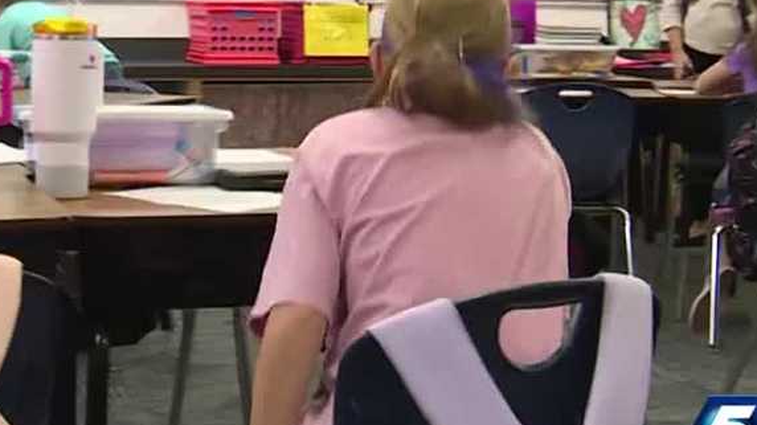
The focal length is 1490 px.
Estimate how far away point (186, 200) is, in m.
2.182
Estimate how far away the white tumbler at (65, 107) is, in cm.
218.6
